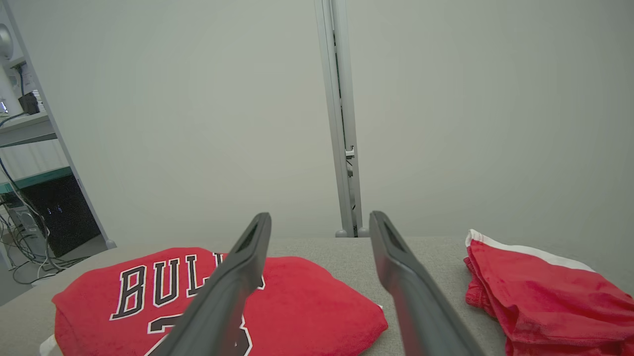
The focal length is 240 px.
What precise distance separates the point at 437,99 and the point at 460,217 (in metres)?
0.34

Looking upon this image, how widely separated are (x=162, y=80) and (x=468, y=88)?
839mm

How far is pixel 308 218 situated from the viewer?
76.9 centimetres

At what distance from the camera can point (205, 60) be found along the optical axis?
67.8cm

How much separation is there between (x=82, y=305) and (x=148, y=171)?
69.7 cm

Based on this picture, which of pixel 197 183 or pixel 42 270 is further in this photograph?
pixel 42 270

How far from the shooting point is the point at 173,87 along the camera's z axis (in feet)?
2.35

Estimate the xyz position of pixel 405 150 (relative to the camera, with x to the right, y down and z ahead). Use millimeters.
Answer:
(246, -74, 663)

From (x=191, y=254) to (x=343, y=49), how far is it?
22.76 inches

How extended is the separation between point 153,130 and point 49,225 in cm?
105.5

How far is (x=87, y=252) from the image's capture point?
1.38m

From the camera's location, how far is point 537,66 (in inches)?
21.28

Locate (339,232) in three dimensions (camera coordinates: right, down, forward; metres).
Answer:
(0.077, 0.172, 0.762)

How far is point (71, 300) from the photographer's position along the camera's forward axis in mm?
223

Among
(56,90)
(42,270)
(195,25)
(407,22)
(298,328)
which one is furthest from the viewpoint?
(42,270)

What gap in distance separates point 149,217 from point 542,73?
122.9cm

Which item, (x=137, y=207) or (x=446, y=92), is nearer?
(x=446, y=92)

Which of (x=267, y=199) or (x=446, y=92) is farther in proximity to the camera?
(x=267, y=199)

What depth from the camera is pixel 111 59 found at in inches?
28.19

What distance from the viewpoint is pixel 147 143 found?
78.3cm

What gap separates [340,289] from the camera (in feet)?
0.92

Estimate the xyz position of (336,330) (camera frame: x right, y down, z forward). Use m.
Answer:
(0.020, 0.146, 0.231)

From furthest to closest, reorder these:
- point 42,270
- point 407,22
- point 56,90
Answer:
point 42,270, point 56,90, point 407,22
